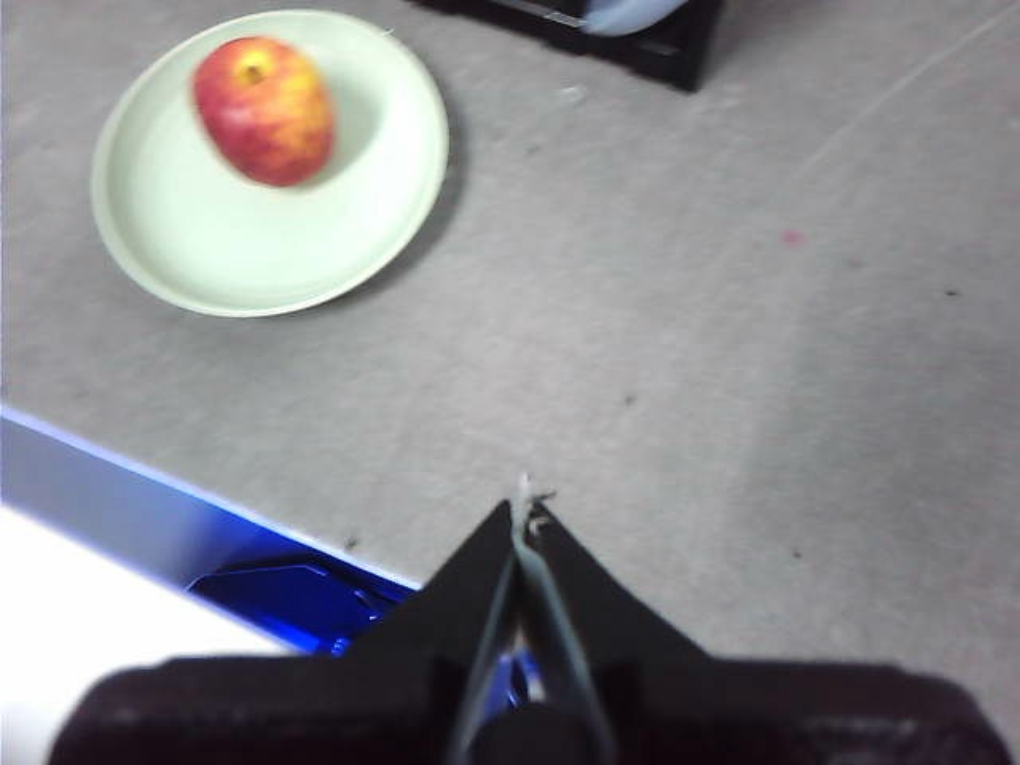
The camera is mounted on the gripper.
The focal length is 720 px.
**Which item needs only a narrow doorway for the arm to carry it through, the green plate @ (217, 243) or the apple?**
The apple.

**Along a one-metre shelf, which could you line up more of, end to end: the apple or the green plate @ (217, 243)?**
The apple.

